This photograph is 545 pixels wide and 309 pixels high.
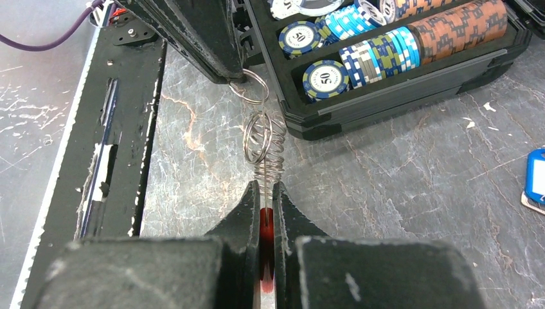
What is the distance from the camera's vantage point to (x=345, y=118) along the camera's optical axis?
0.243m

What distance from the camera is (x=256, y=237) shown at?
80mm

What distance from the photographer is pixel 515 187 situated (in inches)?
8.90

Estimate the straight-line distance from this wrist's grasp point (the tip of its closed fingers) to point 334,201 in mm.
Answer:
122

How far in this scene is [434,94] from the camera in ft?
0.808

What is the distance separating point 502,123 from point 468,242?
0.114m

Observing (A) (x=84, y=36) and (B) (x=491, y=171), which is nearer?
(B) (x=491, y=171)

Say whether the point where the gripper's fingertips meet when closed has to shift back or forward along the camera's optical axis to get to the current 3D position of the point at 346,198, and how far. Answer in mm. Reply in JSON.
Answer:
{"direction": "forward", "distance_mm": 103}

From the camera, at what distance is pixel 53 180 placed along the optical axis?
0.332 m

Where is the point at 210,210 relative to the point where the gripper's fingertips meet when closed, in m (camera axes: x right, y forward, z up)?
(-0.059, 0.127, -0.038)

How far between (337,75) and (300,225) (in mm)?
186

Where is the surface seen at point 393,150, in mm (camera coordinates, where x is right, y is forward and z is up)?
(115, 259, 4)

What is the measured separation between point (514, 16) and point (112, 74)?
0.445 meters

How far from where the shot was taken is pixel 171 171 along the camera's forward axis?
0.304 metres

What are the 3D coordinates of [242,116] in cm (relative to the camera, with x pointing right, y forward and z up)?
(-3.2, 31.0, 4.4)

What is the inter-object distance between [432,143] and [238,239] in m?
0.240

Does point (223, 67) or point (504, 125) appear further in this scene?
point (504, 125)

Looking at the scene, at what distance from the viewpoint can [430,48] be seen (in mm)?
220

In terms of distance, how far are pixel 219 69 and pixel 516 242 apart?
25.2cm

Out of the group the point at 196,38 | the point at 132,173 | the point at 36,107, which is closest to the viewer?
the point at 196,38

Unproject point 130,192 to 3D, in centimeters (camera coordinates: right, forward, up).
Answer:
(-15.5, 30.4, -4.1)

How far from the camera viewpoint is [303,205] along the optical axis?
258 millimetres

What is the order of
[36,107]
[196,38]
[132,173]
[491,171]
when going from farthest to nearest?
1. [36,107]
2. [132,173]
3. [491,171]
4. [196,38]

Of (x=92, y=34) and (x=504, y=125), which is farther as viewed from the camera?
(x=92, y=34)

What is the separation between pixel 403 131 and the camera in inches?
10.40

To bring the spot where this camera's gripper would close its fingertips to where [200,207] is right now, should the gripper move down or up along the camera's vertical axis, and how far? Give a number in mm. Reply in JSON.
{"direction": "down", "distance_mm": 36}

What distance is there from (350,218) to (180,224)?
16.4 cm
